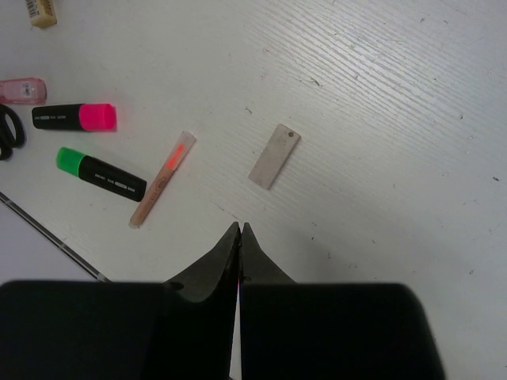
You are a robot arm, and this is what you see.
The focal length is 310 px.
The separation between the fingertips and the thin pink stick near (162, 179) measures 17.9 cm.
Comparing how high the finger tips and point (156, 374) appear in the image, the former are higher.
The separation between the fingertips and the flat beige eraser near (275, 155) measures 12.6 cm.
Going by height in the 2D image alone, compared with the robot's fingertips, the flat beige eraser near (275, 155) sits higher.
